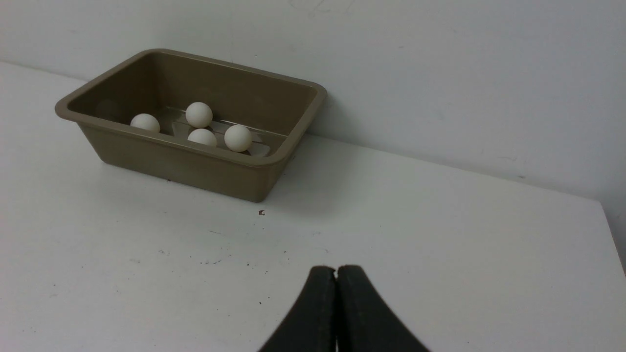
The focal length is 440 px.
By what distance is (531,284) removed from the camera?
51.5 cm

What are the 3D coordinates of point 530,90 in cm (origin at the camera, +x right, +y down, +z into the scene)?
(27.6, -12.4, 59.1)

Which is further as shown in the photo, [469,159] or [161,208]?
[469,159]

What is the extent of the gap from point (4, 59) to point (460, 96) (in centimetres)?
81.3

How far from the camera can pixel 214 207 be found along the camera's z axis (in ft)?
1.86

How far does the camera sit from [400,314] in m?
0.47

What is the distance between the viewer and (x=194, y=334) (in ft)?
1.41

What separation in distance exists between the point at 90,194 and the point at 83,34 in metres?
0.33

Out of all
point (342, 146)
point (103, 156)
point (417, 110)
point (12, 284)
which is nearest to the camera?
point (12, 284)

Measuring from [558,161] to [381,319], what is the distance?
2.122ft

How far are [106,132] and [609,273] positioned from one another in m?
0.64

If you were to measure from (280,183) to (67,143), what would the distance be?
12.51 inches

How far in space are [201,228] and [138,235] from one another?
0.233 feet

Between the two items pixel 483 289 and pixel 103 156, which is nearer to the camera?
pixel 483 289

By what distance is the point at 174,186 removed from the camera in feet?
1.95

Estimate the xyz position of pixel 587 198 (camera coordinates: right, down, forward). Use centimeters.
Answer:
(39.3, 2.2, 66.2)

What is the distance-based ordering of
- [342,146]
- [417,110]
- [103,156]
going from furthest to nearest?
[342,146] > [417,110] > [103,156]

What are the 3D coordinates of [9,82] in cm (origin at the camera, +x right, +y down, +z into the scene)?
(-54.0, -17.5, 76.5)

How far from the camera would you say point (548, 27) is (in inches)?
21.27

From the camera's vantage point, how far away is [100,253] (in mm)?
495

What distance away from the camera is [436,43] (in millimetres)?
589

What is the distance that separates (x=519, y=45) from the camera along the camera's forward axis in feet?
1.85

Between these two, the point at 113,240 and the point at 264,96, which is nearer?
the point at 113,240
